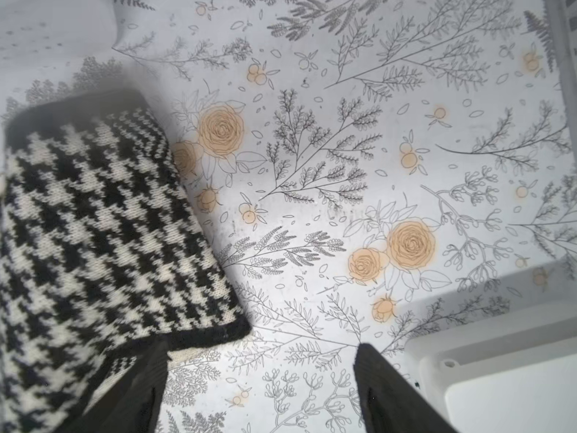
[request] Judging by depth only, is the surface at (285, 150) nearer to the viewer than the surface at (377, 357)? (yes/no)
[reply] no
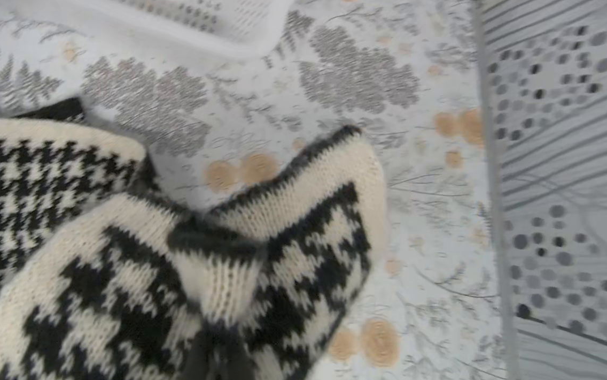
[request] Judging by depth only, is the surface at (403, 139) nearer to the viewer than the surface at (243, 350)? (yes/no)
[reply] no
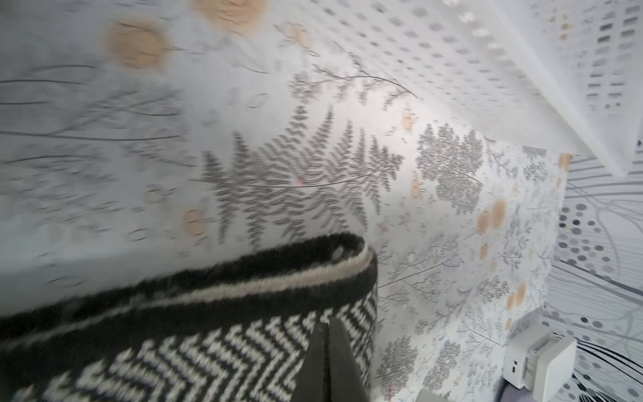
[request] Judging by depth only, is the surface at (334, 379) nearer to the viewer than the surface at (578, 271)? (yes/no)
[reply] yes
